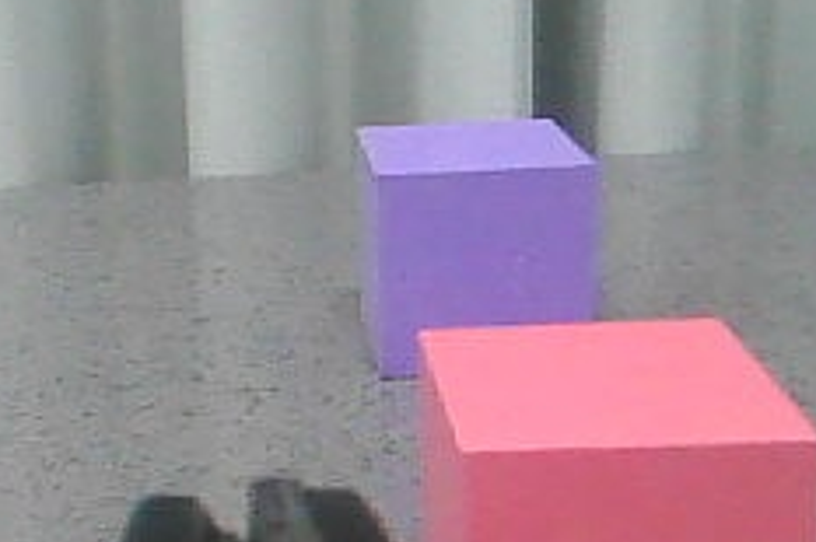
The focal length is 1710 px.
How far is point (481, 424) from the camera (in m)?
0.296
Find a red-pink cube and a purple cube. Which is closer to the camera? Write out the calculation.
Red-pink cube: pixel (625, 470), depth ~ 28.6 cm
Purple cube: pixel (485, 204), depth ~ 47.3 cm
Comparison: 28.6 < 47.3
Closer to the camera: red-pink cube
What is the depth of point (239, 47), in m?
0.711
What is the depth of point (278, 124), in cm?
72.7
